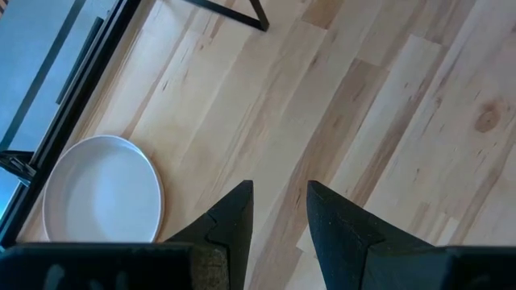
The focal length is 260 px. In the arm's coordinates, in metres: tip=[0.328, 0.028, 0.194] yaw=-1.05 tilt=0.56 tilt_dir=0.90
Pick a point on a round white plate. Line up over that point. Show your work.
Round white plate: at (102, 200)
Spot straight below the gripper: (309, 191)
Offset right in the image: about -0.284 m
Offset up in the image: about -0.012 m
Image right, in the arm's axes = (cos(yaw), sin(yaw)) = (cos(-1.05), sin(-1.05)) = (0.498, -0.867)
Image up, in the arm's axes = (-sin(yaw), cos(yaw)) = (0.867, 0.498)
Move = offset right * image right + offset up * image up = -0.284 * (0.498, -0.867) + (-0.012) * (0.867, 0.498) = (-0.152, 0.240) m
Target = tip + move = (0.328, 0.028) + (-0.152, 0.240) = (0.176, 0.268) m
Length of the move = sqrt((-0.152)^2 + 0.240^2) = 0.284 m
Already lined up (within 0.02 m)? 0.284 >= 0.02, so no
